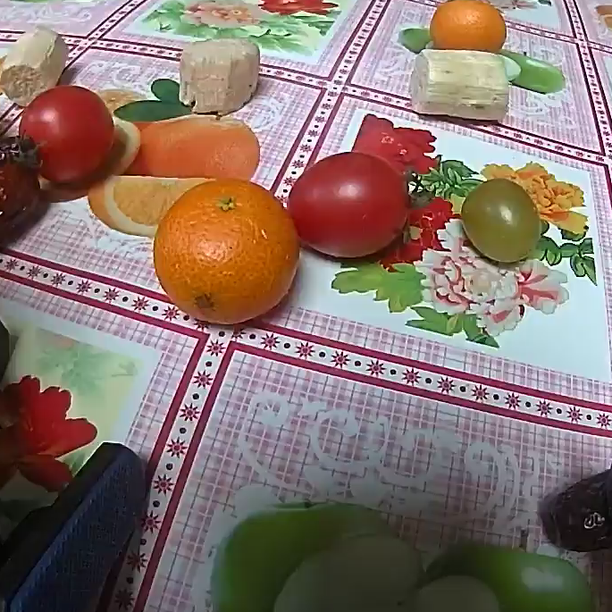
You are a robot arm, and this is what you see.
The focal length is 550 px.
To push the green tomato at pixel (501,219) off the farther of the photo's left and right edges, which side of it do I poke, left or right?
right
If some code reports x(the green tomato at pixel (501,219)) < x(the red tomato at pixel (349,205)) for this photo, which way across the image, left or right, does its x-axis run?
left
